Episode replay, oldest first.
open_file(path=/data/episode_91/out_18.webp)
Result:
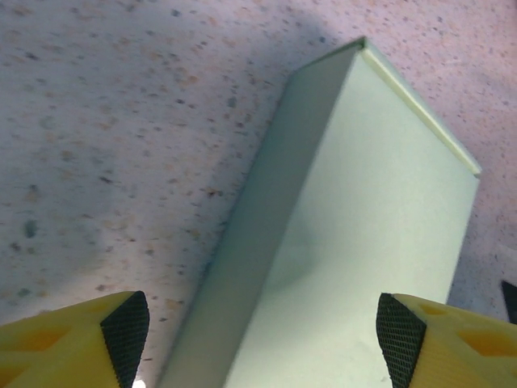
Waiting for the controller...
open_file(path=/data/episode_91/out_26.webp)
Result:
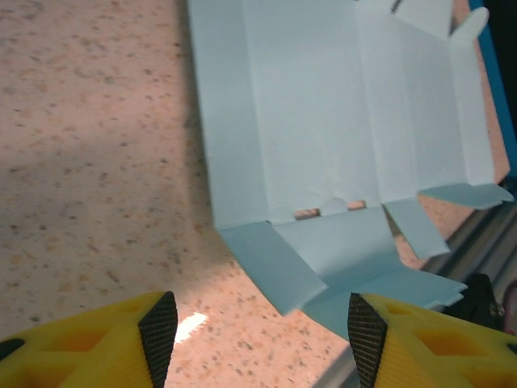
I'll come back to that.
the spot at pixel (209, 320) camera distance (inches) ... 5.7
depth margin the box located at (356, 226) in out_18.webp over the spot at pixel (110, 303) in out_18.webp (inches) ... 1.4
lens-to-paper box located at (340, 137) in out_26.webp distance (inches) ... 8.1
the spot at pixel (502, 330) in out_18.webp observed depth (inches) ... 2.7
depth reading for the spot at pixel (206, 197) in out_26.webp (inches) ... 5.9
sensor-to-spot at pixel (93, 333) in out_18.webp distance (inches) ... 2.6
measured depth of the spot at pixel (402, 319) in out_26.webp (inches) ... 2.8
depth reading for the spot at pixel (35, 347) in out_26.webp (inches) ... 2.4
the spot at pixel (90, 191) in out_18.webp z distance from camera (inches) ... 4.2
